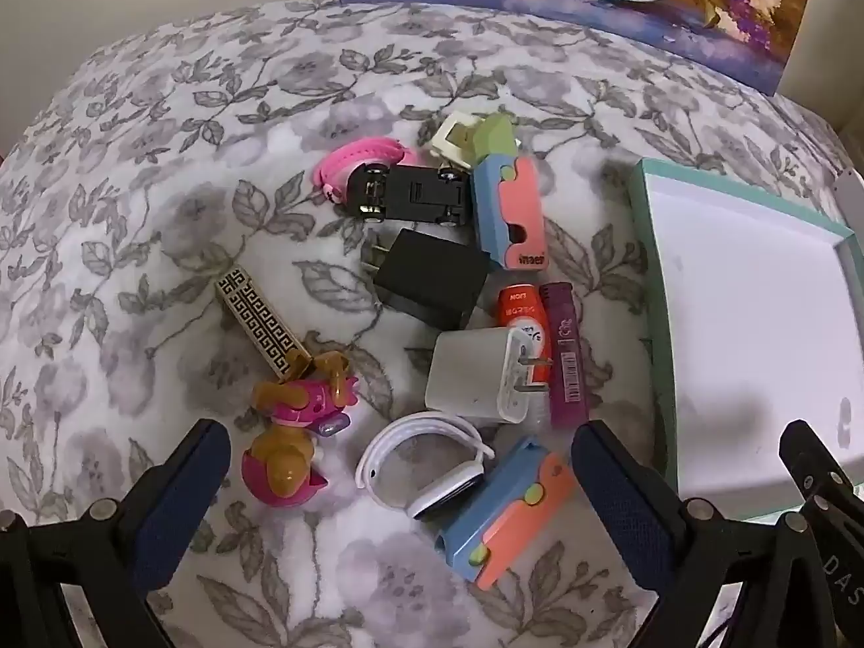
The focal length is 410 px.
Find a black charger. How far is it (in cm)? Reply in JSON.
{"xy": [427, 278], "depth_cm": 20.5}
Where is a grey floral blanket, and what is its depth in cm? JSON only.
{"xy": [78, 340], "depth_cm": 23.4}
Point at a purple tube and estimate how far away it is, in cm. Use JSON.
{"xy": [570, 412], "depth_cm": 19.0}
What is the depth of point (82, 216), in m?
0.284
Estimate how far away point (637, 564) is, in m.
0.063
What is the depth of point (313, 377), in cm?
19.4
